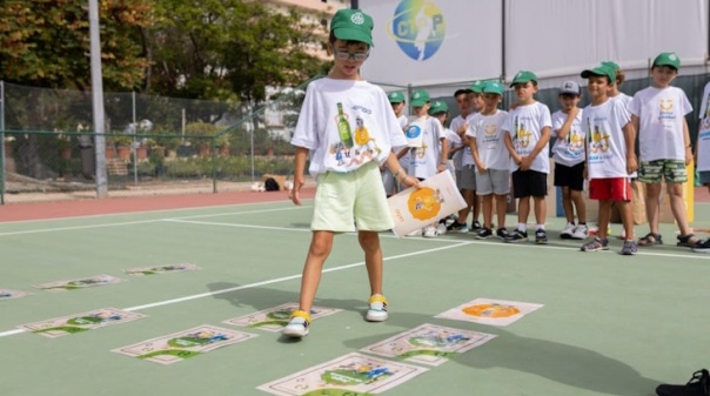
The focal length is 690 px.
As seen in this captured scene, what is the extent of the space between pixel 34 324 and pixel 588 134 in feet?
17.1

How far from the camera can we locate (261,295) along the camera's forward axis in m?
5.03

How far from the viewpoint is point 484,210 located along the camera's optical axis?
8.30 metres

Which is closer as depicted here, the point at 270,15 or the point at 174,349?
the point at 174,349

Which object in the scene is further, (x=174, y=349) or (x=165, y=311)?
(x=165, y=311)

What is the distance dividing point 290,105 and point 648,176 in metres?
14.5

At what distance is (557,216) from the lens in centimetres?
1065

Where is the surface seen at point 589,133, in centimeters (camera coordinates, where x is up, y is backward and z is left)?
(64, -686, -232)

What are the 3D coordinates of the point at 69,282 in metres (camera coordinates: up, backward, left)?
(-0.69, -5.62, 2.31)

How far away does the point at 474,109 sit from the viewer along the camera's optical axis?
904 centimetres

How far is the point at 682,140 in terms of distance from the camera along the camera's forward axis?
22.4 ft

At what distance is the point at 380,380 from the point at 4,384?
169 cm

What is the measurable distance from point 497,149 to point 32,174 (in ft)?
40.0

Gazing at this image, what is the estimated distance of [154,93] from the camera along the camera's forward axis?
33.6m

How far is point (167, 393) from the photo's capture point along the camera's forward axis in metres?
2.96

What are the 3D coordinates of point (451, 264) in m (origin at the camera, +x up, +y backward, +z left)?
(-0.60, -6.20, -0.87)

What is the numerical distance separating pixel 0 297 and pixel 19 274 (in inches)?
43.9

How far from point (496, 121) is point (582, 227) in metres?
1.55

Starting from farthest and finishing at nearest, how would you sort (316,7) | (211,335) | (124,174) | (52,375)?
(316,7)
(124,174)
(211,335)
(52,375)

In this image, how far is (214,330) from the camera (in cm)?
399

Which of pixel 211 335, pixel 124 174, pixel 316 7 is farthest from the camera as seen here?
pixel 316 7

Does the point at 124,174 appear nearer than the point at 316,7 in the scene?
Yes

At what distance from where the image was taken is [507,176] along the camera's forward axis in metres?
7.93
